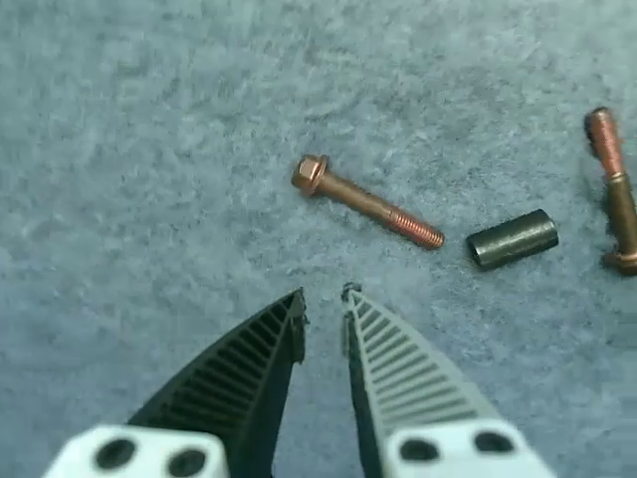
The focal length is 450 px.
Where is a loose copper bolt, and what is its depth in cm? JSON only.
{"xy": [363, 202], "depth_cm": 20.1}
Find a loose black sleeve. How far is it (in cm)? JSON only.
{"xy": [513, 239], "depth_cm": 19.9}
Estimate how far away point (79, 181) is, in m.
0.200
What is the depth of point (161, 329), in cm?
22.7
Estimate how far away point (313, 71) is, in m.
0.185
